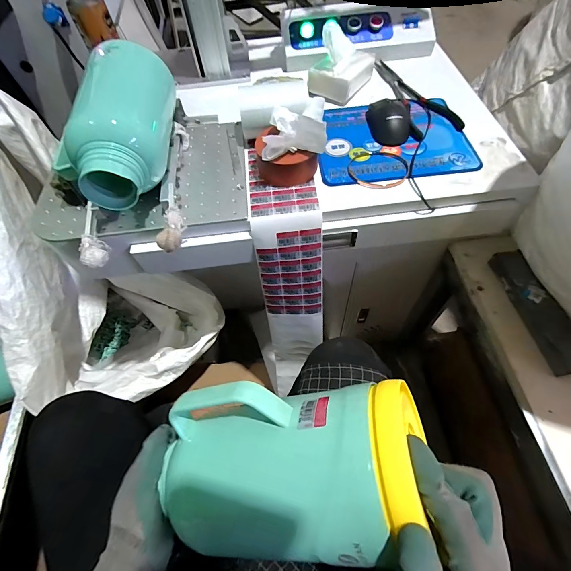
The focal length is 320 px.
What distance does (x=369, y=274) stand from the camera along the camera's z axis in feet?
2.161

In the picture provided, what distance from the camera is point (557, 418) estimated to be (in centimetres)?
44.0

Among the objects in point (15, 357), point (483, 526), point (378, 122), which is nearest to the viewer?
point (483, 526)

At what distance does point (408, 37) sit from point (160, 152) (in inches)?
23.09

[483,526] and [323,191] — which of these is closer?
[483,526]

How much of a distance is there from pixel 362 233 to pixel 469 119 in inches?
12.18

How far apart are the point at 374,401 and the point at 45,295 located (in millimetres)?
756

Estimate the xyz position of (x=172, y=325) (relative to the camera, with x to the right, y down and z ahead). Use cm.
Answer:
(-33.0, 11.8, 94.5)

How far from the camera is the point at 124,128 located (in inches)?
17.43

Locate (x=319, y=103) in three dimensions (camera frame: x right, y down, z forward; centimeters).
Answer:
(5.2, -28.1, 50.2)

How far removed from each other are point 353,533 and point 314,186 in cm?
44.2

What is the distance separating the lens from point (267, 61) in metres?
0.718

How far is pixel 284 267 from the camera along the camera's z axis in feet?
1.790

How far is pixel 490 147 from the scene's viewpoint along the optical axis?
1.781ft

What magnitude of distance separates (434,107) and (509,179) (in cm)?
20.3

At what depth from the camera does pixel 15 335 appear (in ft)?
2.118

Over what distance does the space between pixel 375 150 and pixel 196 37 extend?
430mm

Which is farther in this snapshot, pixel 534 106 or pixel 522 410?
pixel 534 106

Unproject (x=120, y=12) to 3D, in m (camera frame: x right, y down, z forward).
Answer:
(-0.609, -1.009, 1.198)

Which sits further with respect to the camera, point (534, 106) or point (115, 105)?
point (534, 106)

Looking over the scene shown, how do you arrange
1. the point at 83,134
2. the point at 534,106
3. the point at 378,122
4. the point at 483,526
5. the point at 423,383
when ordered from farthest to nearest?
the point at 423,383 > the point at 534,106 > the point at 378,122 > the point at 83,134 > the point at 483,526

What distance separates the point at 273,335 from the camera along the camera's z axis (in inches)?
26.91

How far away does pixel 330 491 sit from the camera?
0.766 feet
